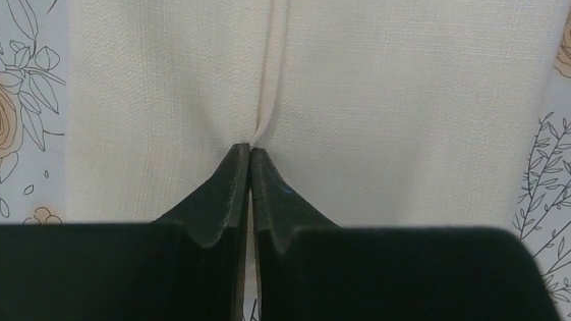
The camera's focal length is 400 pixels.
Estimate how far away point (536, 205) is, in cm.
15.4
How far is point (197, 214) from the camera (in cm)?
8.4
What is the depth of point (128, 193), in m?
0.157
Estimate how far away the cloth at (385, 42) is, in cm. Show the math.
Real span ~ 17.1 cm
Endpoints: (70, 42), (557, 42)
Span in pixels = 557 - 70 = 487 px
Depth = focal length * real span / span in pixels = 400 * 17.1 / 487 = 14.0 cm
